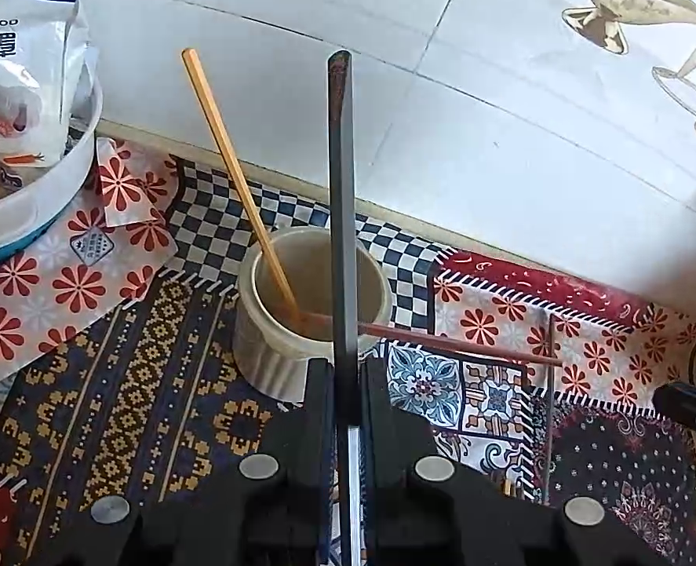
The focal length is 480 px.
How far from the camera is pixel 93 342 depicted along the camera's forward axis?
1.008ft

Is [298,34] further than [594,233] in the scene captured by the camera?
No

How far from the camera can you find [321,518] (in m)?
0.075

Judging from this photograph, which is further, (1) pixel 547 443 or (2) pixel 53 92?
(1) pixel 547 443

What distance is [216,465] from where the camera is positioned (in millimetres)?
289

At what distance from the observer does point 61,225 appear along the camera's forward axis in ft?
1.086

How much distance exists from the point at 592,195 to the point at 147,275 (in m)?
0.365

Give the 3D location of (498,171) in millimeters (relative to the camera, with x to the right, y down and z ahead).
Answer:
(120, -88, 365)

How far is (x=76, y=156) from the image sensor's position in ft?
0.906

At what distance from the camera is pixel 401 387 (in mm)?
369

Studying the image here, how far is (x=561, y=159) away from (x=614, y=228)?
3.93 inches

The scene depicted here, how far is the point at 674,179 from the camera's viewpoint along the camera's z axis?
1.101ft

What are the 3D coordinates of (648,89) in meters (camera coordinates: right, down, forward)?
(0.219, -0.137, 0.281)

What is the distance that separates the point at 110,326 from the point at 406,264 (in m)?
0.258

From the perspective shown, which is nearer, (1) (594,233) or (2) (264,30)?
(2) (264,30)

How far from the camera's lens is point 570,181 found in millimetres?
359

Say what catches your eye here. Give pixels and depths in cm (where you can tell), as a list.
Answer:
- orange chopstick (230,169): 25.2 cm
- white cup (270,352): 27.5 cm
- white bowl (34,210): 24.4 cm
- long dark grey chopstick (340,187)

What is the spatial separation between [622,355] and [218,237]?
1.428 feet
